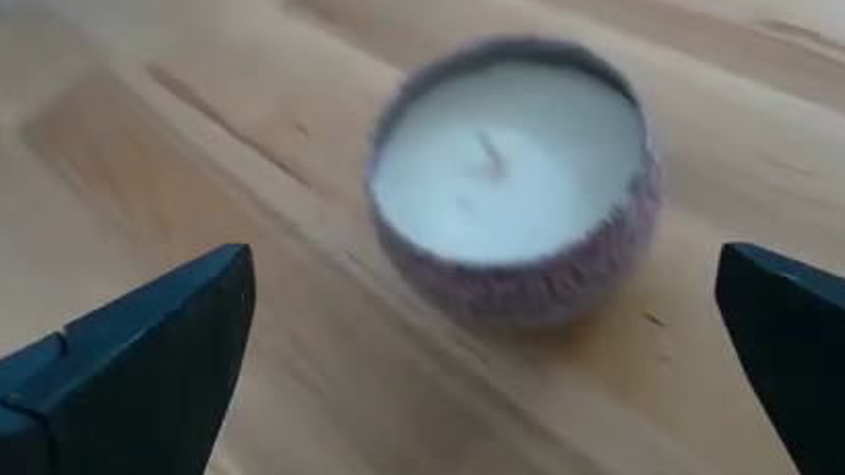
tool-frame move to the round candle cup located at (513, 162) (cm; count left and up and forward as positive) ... [-1, +0, +4]
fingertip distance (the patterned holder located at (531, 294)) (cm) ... 2
